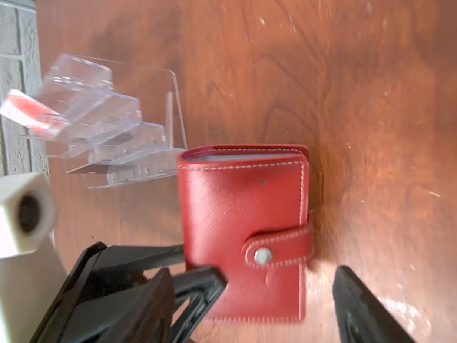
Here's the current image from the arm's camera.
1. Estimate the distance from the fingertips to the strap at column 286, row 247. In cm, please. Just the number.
4.7
